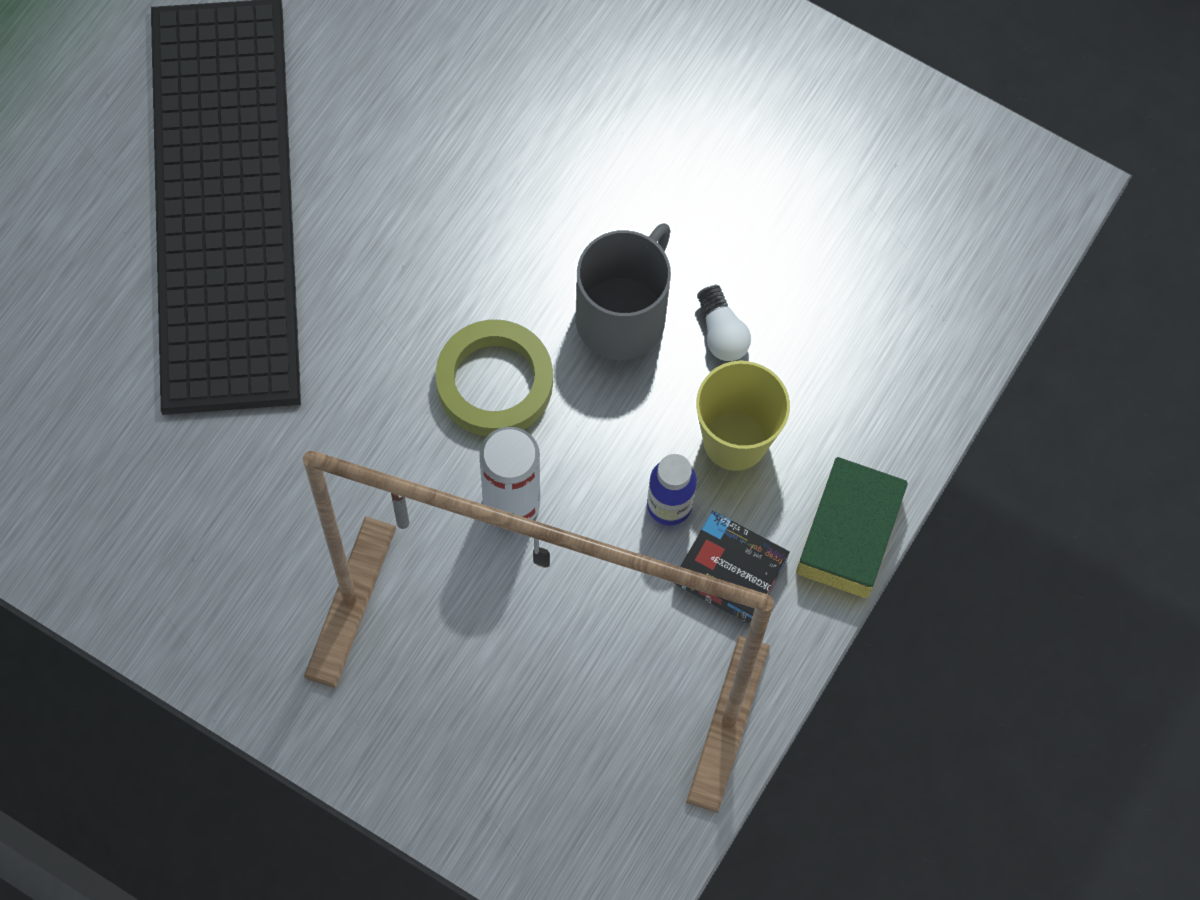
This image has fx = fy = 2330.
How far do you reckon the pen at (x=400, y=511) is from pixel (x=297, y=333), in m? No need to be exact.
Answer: 0.4
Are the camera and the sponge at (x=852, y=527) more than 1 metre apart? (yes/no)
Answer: Yes
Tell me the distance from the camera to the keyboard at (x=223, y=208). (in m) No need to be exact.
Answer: 2.2
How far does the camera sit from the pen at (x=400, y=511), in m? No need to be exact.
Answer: 1.8
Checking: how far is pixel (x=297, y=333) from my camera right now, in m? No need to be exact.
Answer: 2.2
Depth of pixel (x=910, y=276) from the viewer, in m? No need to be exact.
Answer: 2.3
